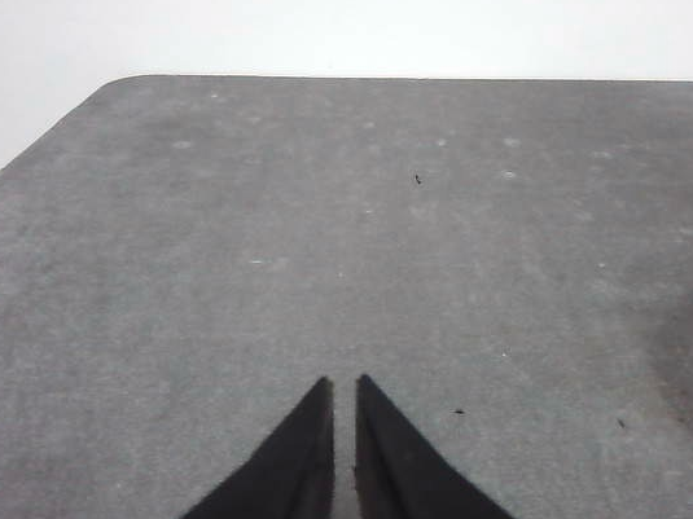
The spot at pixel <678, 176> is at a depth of 19.3 inches.
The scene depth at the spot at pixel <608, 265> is 14.9 inches.
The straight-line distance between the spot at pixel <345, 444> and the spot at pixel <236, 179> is 11.0 inches.
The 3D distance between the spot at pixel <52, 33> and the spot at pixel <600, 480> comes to 27.9 inches.
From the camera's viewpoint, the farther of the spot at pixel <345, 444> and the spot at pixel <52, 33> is the spot at pixel <52, 33>.
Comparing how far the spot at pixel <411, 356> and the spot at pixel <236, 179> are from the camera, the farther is the spot at pixel <236, 179>.
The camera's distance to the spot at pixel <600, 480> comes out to 9.6 inches.
